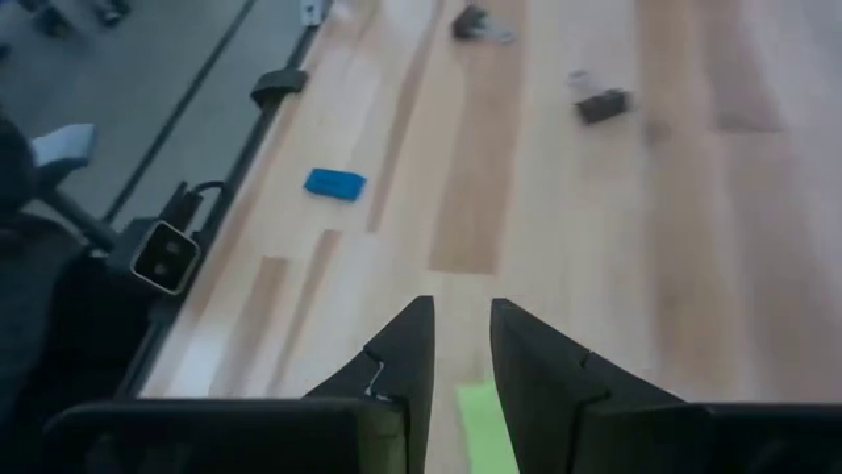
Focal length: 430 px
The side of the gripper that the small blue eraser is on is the left.
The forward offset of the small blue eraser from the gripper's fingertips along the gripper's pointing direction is 235 millimetres.
